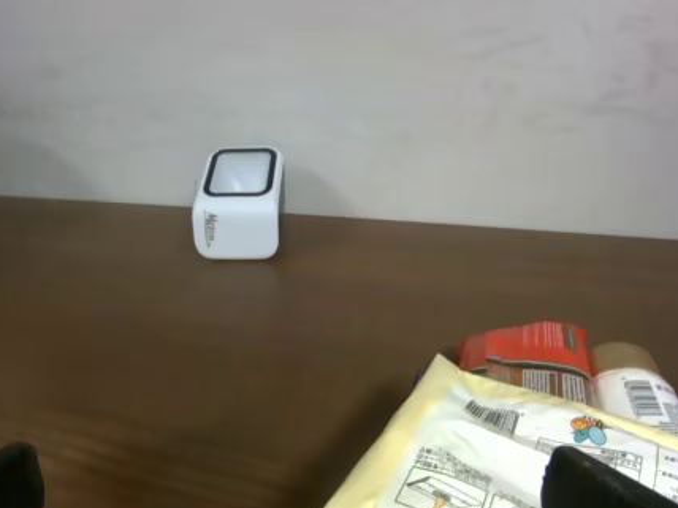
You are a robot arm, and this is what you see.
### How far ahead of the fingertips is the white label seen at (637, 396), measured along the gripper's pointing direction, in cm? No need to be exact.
about 16 centimetres

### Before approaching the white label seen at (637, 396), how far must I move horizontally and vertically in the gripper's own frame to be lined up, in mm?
188 millimetres to the right / 100 millimetres down

